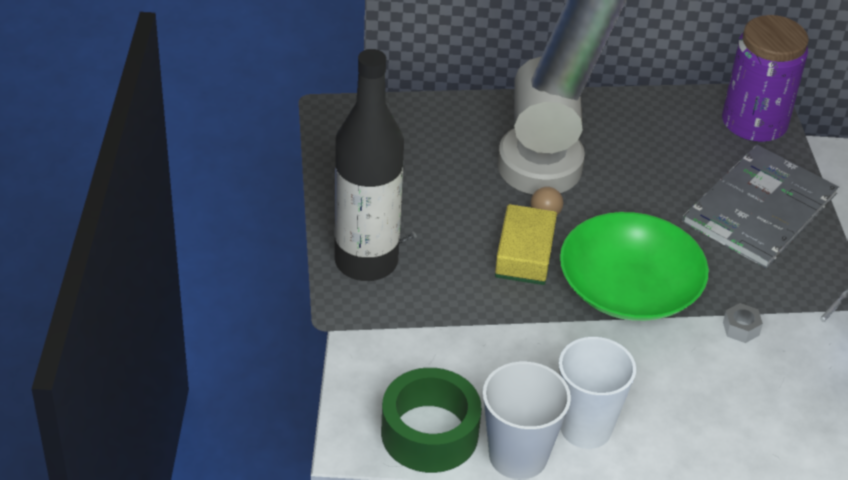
The depth of the cup at (526,406) is 1.71m.
The image puts the bowl at (634,266) at a depth of 1.92m.
Judging by eye, the book at (760,205) is 1.99m from the camera.
From the lens, the sponge at (525,244) is about 1.89m away.
Between point (477,383) and point (265,58), the lens is nearest to point (477,383).
